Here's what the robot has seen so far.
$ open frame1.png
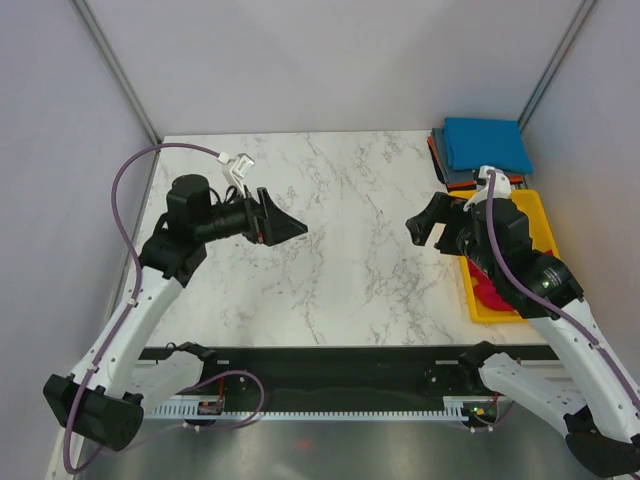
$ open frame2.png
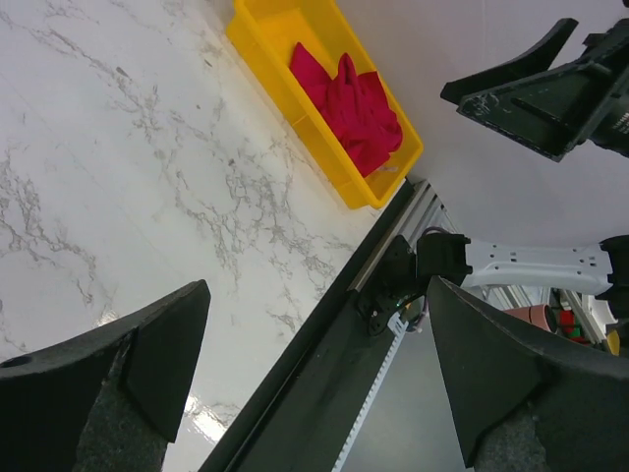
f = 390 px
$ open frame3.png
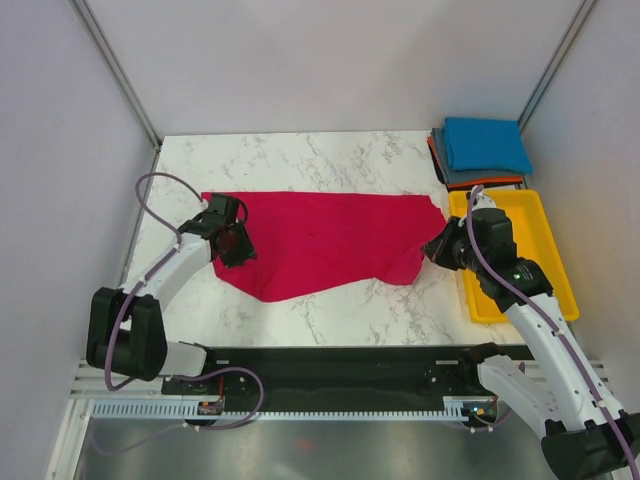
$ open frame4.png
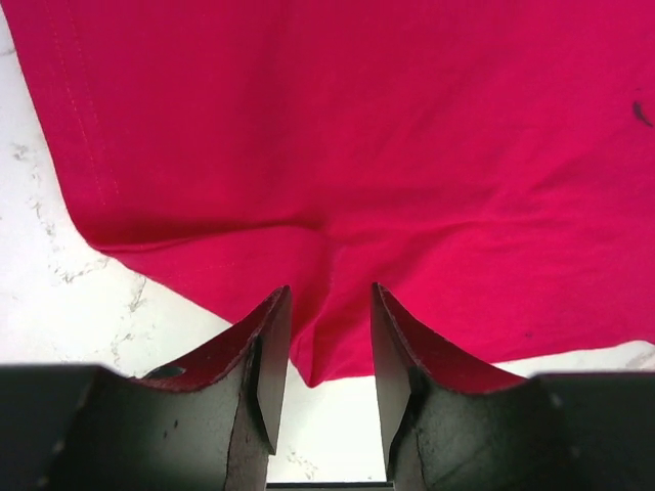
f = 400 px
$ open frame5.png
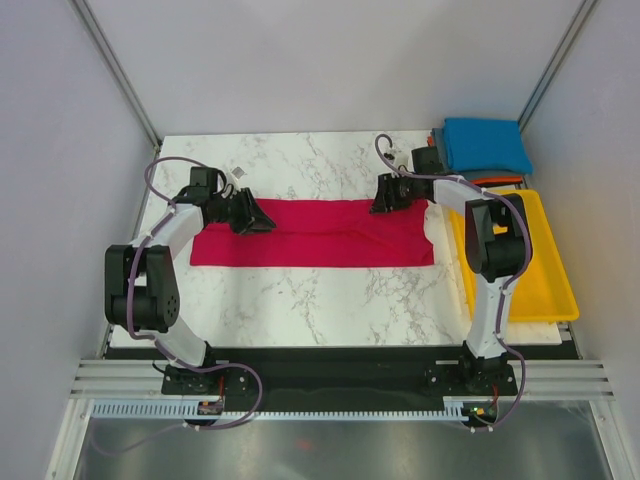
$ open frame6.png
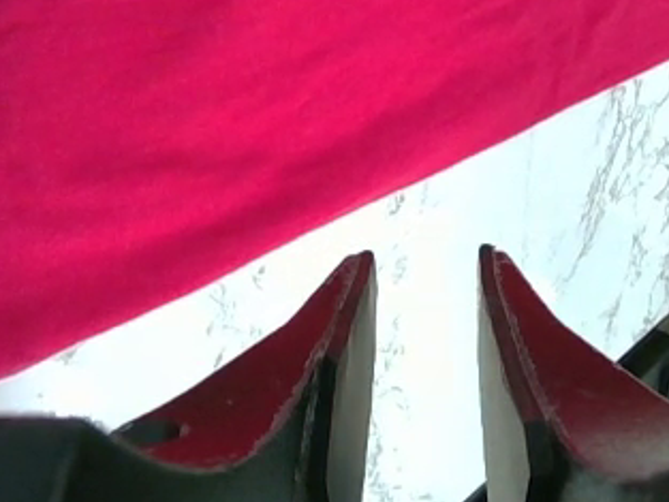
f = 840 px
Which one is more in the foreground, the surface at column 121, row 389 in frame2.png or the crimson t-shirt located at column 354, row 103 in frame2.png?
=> I'd say the surface at column 121, row 389 in frame2.png.
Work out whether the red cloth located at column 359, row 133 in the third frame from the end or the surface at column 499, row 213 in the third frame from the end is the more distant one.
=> The surface at column 499, row 213 in the third frame from the end is the farther one.
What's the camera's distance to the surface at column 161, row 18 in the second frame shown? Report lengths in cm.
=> About 50.7 cm.
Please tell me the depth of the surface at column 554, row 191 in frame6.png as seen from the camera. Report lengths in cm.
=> Depth: 38.6 cm.
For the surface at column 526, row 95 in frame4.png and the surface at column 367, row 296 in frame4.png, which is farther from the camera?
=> Farther: the surface at column 367, row 296 in frame4.png
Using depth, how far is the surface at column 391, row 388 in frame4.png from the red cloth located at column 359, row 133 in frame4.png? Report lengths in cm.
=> The distance is about 12.5 cm.
